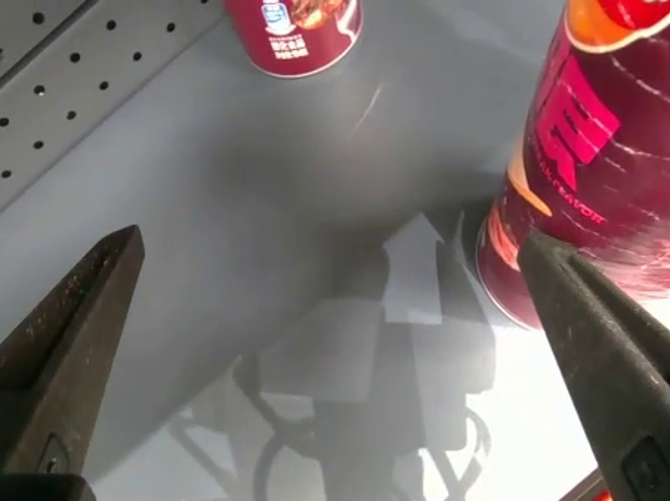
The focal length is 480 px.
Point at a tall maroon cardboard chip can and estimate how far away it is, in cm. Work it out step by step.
Pixel: (298, 34)
Edge pixels: (241, 39), (357, 39)
Apparent size = 357 - 241 = 116 px
Physical size: about 5.8 cm
Depth = focal length * physical size / apparent size = 480 * 5.8 / 116 = 24.0 cm
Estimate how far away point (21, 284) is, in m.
0.26
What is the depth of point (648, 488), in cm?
7.8
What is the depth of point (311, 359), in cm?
21.0
